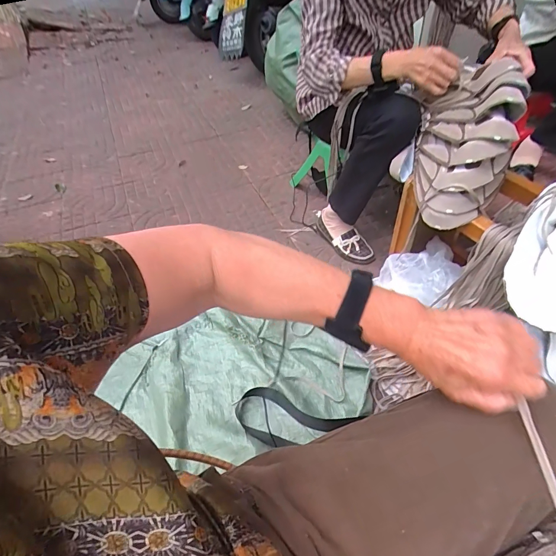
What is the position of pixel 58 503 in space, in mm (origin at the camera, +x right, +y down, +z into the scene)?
(-110, 113, 180)

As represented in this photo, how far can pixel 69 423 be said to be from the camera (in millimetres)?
183

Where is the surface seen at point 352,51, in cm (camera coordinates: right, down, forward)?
(21.3, -64.6, 102.8)

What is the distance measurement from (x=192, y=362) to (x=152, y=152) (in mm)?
1167

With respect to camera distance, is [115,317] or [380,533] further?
[380,533]

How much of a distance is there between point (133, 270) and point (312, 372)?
0.69 metres

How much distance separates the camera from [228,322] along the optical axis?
931 millimetres

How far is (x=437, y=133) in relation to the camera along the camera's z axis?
2.696ft

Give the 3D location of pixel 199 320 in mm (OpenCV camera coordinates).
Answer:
(-214, 114, 977)

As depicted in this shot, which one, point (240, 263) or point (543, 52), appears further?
point (543, 52)

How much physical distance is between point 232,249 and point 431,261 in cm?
75.7

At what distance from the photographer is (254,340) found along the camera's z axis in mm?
909

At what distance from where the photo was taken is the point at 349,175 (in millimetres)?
1014

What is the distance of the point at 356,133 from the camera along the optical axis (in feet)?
3.29

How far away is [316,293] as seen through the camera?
0.33 metres

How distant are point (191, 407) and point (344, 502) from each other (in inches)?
22.27

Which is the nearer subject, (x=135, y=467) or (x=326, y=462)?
(x=135, y=467)

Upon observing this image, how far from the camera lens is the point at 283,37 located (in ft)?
5.66

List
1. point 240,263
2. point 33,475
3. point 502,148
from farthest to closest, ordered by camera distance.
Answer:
point 502,148 → point 240,263 → point 33,475

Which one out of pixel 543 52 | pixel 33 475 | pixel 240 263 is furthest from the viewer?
pixel 543 52

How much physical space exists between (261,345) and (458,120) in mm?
687

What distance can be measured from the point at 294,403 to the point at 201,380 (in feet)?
0.78

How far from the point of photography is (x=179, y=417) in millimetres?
794
